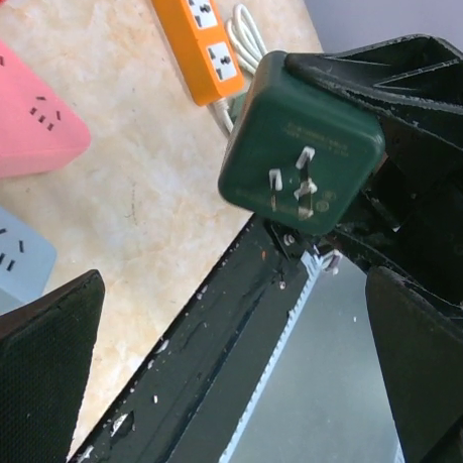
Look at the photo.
Input: If the green cube adapter must leave the photo by the nearest side, which way does it travel, right or left?
Output: Right
Input: For someone facing the lens head-on, which arm, left or right, would have to reach across their body to touch the green cube adapter?
Output: Right
